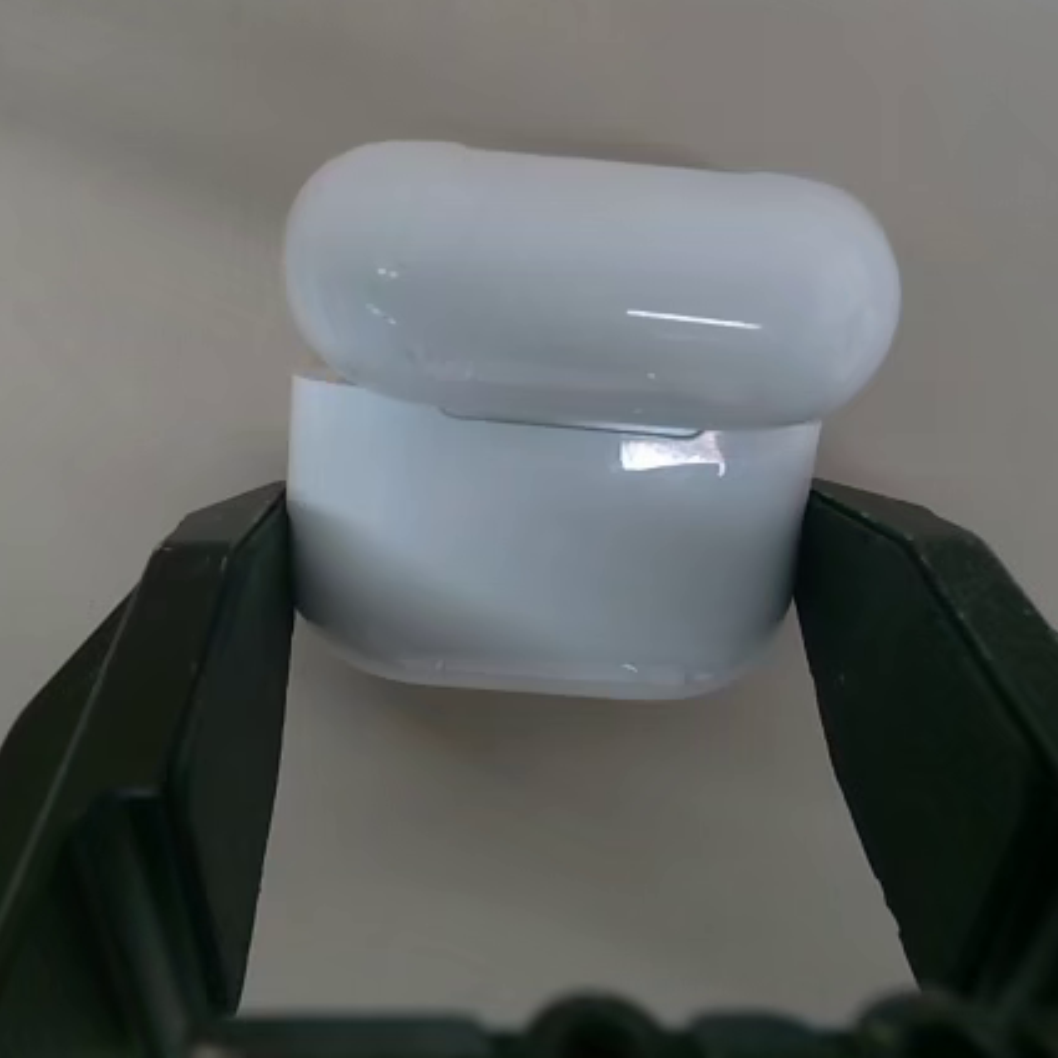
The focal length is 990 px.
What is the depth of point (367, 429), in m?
0.088
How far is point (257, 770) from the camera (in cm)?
7.8
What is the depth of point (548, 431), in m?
0.085
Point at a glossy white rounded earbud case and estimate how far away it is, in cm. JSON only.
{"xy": [591, 359], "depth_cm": 7.7}
